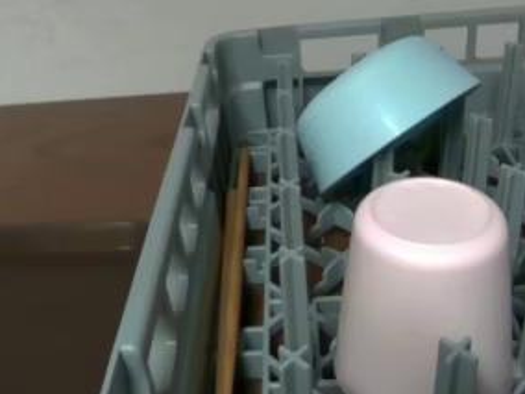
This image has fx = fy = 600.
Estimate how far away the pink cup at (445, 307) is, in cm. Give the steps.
Physical span ≈ 6.3 cm
Opposite edges: (342, 307), (511, 307)
Span in pixels = 511 - 342 = 169 px
Depth = focal length * physical span / span in pixels = 600 * 6.3 / 169 = 22.4 cm
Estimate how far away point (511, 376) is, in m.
0.249
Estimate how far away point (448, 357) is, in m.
0.202
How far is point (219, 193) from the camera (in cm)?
38.3
